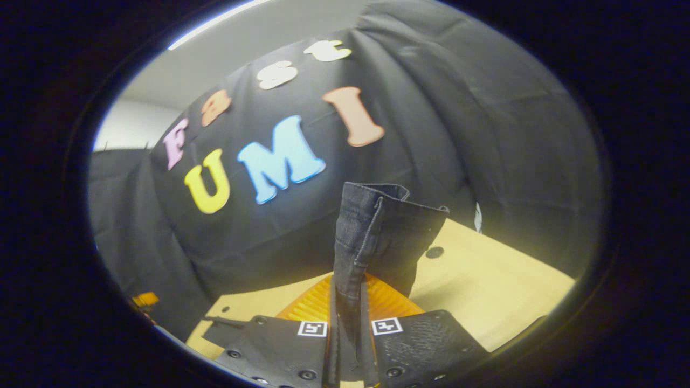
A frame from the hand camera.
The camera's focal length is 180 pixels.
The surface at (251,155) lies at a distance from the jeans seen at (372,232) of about 67.8 cm.
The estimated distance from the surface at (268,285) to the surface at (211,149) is 77.3 cm.
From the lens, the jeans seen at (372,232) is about 11.5 cm away.
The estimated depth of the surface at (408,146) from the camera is 66.0 cm.
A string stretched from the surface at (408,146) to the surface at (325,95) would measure 44.4 cm.
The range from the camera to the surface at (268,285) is 65.7 cm.
